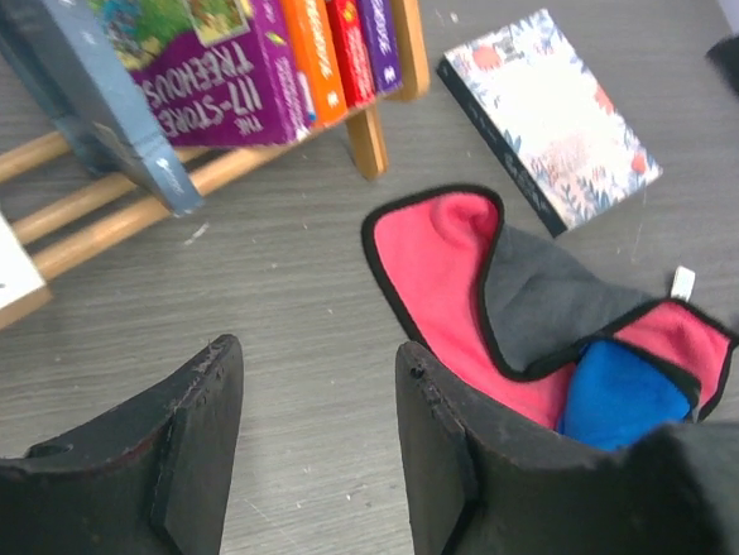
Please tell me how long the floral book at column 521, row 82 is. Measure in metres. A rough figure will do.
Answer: I make the floral book at column 521, row 82 about 0.20 metres.
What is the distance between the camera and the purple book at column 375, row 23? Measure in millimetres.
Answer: I'd estimate 320 millimetres.
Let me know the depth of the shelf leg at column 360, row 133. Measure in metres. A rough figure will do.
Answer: Roughly 0.43 metres from the viewpoint.
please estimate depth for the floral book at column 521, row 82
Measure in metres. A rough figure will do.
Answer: Depth: 0.50 metres.
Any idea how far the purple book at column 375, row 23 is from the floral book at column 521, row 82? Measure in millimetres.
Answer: Around 242 millimetres, point to point.
